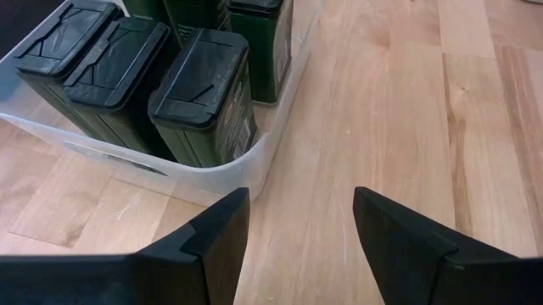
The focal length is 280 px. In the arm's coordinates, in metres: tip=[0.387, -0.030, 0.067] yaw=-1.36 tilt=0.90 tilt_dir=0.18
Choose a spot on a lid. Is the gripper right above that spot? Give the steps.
Lid: at (187, 100)
Spot straight below the gripper: (287, 246)
Gap right in the image ≈ -0.046 m
Gap up in the image ≈ 0.038 m
Image right, in the arm's axes = (cos(yaw), sin(yaw)) = (cos(-1.36), sin(-1.36)) = (0.209, -0.978)
Image up, in the arm's axes = (-sin(yaw), cos(yaw)) = (0.978, 0.209)
Move = gap right * image right + gap up * image up = -0.046 * (0.209, -0.978) + 0.038 * (0.978, 0.209) = (0.028, 0.053) m
Target = tip + move = (0.387, -0.030) + (0.028, 0.053) = (0.415, 0.023) m
Distance to move = sqrt(0.028^2 + 0.053^2) = 0.060 m
Lined up (within 0.02 m)? 0.060 >= 0.02, so no
